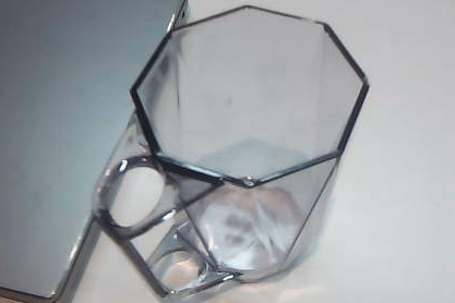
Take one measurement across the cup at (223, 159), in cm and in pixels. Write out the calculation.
Physical size ≈ 13.7 cm
Edges: (175, 296), (276, 12)
Size in the image = √((276 - 175)² + (296 - 12)²) = 301 px
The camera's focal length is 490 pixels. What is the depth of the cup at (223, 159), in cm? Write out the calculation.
Distance from the camera = focal length · physical size / size in the image = 490 · 13.7 / 301 = 22.3 cm
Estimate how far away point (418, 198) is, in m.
0.260
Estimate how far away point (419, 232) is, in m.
0.251
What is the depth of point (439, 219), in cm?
25.4
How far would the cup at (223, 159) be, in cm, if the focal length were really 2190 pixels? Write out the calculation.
Distance from the camera = focal length · physical size / size in the image = 2190 · 13.7 / 301 = 99.7 cm
